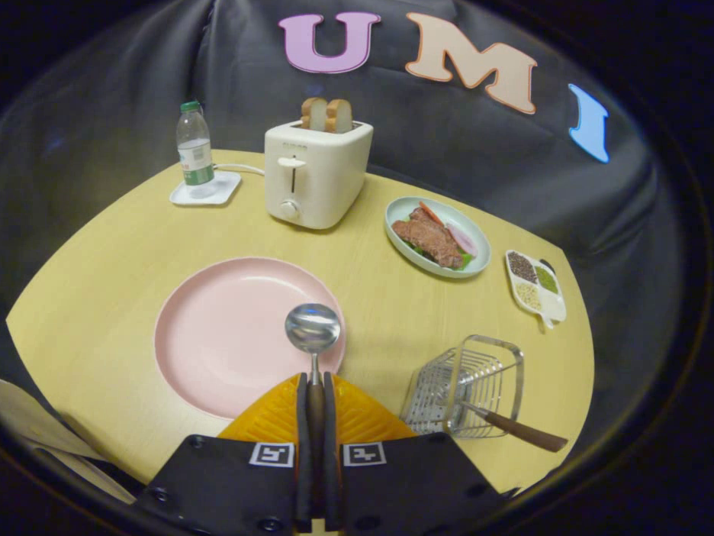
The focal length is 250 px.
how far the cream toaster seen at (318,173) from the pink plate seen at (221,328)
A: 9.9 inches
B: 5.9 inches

A: 9.9 inches

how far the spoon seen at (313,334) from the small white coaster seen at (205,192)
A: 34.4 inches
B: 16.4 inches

B: 16.4 inches

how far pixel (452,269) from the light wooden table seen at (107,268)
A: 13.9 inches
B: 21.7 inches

B: 21.7 inches

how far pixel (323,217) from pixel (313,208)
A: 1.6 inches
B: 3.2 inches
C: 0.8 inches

C: 0.8 inches

